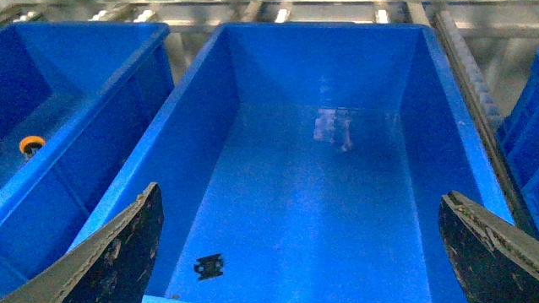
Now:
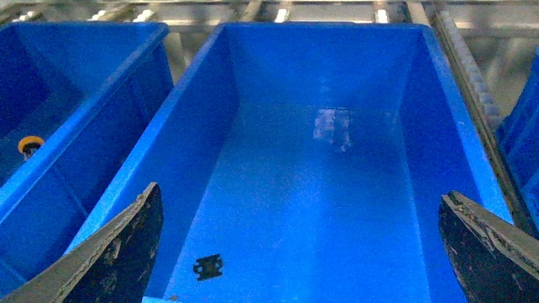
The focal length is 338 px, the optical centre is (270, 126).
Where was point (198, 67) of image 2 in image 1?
[198, 68]
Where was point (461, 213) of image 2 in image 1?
on the gripper
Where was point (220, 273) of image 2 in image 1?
[222, 272]
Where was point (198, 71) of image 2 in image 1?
[198, 71]
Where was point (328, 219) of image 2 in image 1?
[328, 219]
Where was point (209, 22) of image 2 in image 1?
[209, 22]
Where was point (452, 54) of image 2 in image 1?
[452, 54]
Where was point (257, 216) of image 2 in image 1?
[258, 216]
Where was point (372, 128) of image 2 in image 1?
[373, 128]
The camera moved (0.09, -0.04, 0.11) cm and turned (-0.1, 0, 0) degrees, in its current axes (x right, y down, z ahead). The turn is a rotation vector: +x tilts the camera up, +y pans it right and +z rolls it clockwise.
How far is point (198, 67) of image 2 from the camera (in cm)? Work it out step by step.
In image 1: (198, 68)
Lens distortion: small
Corrected for the turn = (198, 68) rotated by (0.1, 0, 0) degrees = (198, 67)
Parallax in x = 198 - 198 = 0 px, too small to triangulate
Depth ≈ 51.5 cm
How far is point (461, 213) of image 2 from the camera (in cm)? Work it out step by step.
In image 1: it moves with the camera, so can't triangulate
Depth ≈ 8.8 cm
